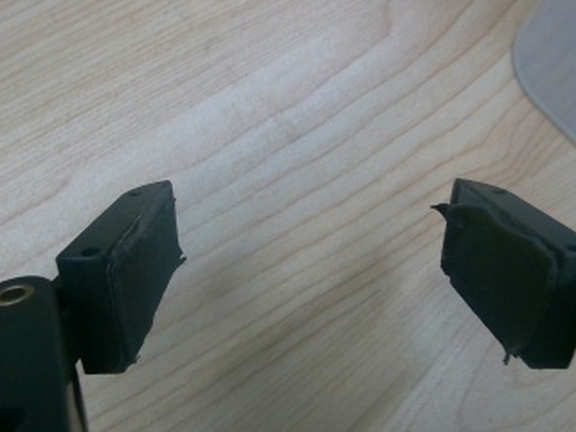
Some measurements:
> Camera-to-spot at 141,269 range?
8.1 centimeters.
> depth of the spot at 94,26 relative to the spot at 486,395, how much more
2.9 centimeters.
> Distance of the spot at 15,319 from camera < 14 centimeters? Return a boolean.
True
